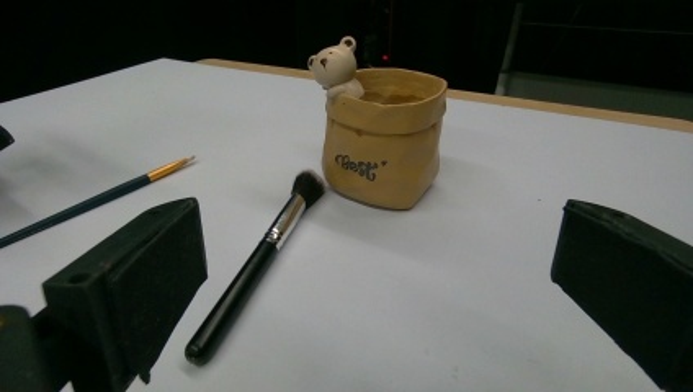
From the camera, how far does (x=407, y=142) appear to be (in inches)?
8.49

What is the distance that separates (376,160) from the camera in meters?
0.223

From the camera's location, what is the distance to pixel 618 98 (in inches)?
56.01

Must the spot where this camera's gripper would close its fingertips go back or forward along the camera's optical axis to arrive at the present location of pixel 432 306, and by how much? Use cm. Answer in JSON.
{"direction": "forward", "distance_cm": 6.6}

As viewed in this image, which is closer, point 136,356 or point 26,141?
point 136,356

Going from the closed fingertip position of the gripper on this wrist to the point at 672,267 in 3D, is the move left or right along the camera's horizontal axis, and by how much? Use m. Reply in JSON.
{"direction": "right", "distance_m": 0.048}

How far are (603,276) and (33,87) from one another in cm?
139.2

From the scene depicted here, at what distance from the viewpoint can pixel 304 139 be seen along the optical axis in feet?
1.145

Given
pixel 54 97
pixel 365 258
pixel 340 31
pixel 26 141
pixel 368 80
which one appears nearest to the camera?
pixel 365 258

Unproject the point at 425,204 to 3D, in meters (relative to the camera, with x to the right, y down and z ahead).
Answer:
(0.056, 0.007, 0.250)

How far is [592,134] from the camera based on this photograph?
338mm

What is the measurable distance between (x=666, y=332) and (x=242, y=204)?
0.782 feet

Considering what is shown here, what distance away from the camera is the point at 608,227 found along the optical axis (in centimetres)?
7.4

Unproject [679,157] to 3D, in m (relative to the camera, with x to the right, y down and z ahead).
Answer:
(0.279, -0.032, 0.295)

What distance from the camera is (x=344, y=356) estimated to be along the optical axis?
15.8cm

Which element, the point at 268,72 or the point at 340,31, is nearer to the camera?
the point at 268,72

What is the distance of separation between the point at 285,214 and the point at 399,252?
76 millimetres

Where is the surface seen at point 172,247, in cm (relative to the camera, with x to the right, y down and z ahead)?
(-3.6, 1.1, 7.3)

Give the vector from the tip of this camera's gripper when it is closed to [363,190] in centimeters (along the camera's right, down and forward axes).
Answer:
(0.3, -1.0, 12.6)

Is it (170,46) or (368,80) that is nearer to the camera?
(368,80)

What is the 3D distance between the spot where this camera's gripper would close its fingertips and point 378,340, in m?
0.080

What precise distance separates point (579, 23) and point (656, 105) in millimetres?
433

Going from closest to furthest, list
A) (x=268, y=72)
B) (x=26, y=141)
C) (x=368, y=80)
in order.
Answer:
(x=368, y=80) < (x=26, y=141) < (x=268, y=72)

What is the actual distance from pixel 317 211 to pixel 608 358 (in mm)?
175

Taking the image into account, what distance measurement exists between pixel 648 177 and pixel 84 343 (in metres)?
0.349

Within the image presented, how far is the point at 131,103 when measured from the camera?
459 millimetres

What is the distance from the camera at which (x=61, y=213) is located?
255mm
